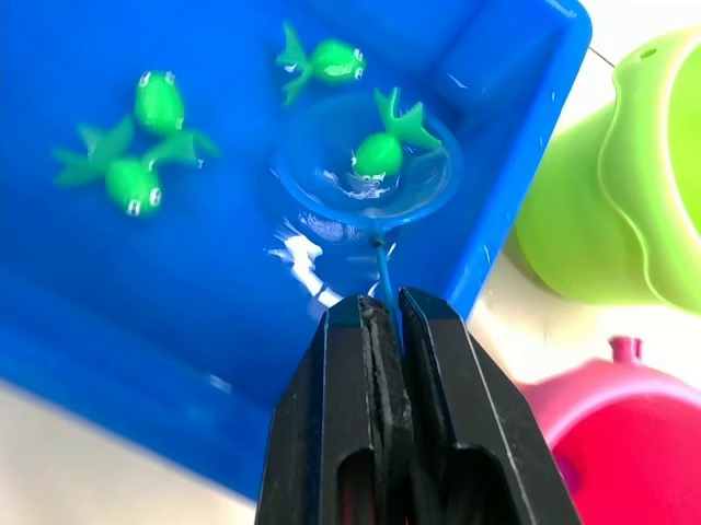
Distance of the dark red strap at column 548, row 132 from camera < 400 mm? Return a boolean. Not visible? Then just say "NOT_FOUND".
NOT_FOUND
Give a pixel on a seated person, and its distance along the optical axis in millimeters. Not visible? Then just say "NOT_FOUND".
NOT_FOUND
Estimate how far from the lens the spot at pixel column 220, row 386 is. Roughly is fine.
158 mm
Can you see the green fish? Return a boolean.
true
